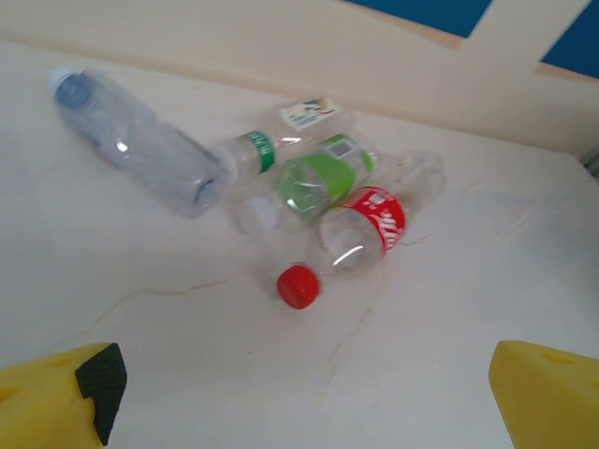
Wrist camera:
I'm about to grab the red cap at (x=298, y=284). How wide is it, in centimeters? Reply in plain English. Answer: A gripper closing on the red cap at (x=298, y=284) needs an opening of about 2.9 centimeters.
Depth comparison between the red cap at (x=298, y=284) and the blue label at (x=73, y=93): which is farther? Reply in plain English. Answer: Comparing the blue label at (x=73, y=93) and the red cap at (x=298, y=284), the more distant object is the blue label.
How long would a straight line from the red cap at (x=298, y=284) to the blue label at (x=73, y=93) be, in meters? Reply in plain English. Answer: The straight-line distance between the red cap at (x=298, y=284) and the blue label at (x=73, y=93) is 0.257 meters.
